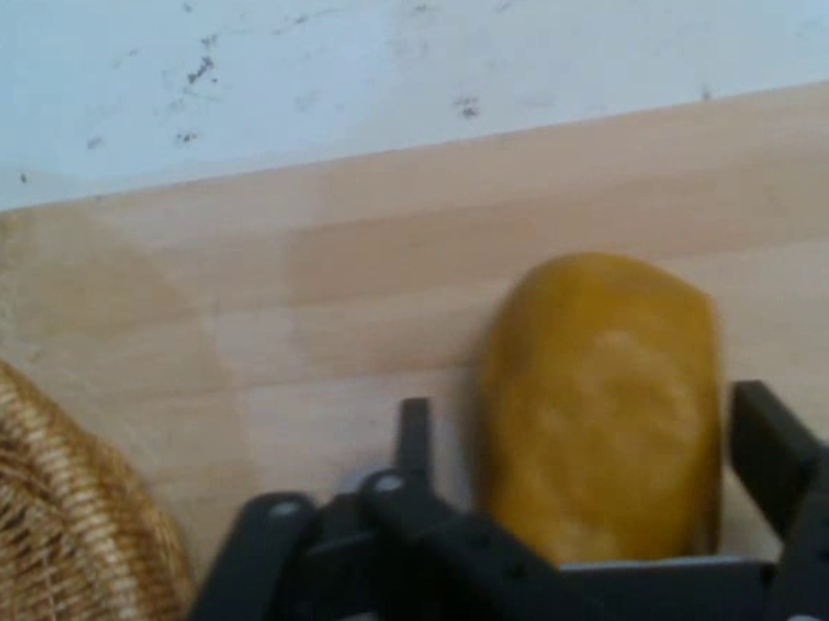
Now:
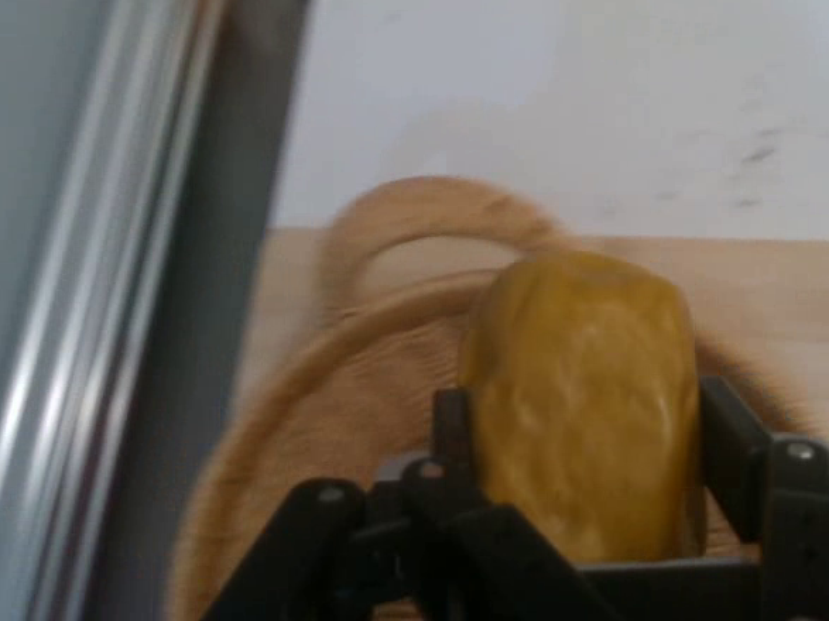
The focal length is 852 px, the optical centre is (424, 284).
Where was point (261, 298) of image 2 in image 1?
out of view
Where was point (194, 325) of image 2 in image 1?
out of view
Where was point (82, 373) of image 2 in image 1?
out of view
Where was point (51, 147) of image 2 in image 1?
out of view
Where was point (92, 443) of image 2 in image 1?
out of view
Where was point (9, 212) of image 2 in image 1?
out of view
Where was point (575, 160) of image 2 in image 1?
out of view
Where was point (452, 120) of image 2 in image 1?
out of view
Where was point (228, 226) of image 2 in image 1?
out of view
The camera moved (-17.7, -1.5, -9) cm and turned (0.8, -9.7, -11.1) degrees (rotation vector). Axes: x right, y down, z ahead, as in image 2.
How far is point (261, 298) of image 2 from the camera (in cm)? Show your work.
Match in image 1: out of view, so can't triangulate
Depth by eye ≈ 38.3 cm
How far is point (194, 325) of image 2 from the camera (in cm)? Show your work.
Match in image 1: out of view, so can't triangulate
Depth by eye ≈ 43.2 cm
